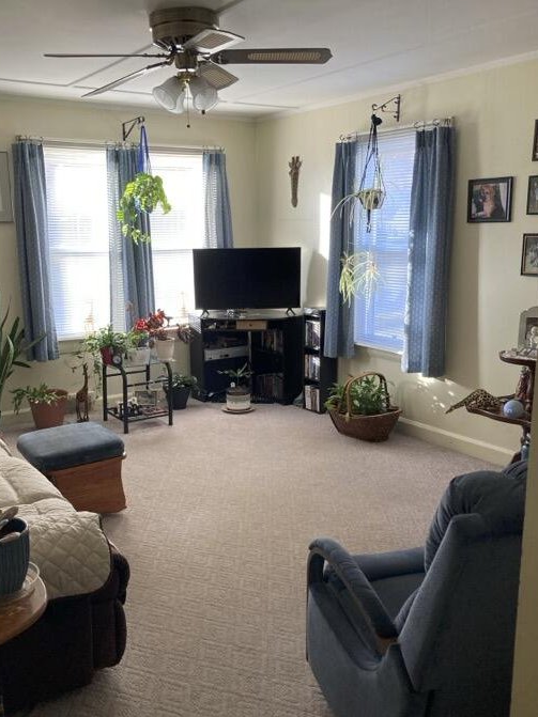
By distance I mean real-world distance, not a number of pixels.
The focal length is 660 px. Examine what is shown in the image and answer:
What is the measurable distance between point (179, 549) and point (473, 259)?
2.67 m

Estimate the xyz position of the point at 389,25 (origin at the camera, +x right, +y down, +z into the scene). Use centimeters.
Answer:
(58, -160, 323)

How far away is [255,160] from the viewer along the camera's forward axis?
6.39m

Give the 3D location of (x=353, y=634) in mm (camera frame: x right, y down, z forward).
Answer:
(242, 791, 1890)

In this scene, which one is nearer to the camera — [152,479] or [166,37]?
[166,37]

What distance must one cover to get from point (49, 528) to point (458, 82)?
377 cm

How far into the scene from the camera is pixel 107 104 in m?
5.32

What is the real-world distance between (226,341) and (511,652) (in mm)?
4631

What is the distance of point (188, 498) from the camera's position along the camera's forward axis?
384cm

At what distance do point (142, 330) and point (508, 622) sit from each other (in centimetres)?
417

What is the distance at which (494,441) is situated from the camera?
4.42 m

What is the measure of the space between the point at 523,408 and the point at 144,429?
290cm

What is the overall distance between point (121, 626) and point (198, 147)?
15.2 feet

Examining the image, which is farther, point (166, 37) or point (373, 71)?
point (373, 71)

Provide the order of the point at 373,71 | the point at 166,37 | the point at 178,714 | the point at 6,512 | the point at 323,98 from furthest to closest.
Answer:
the point at 323,98 → the point at 373,71 → the point at 166,37 → the point at 178,714 → the point at 6,512

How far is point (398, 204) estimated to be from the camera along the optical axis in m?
4.94

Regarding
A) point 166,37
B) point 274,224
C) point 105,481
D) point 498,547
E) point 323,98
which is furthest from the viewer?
point 274,224

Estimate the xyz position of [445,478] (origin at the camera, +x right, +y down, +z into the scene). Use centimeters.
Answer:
(111, 75, 417)

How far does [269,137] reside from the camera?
6.20m

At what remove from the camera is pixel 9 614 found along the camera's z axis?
156 centimetres

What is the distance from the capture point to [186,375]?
6.12 meters

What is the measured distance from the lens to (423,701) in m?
1.59
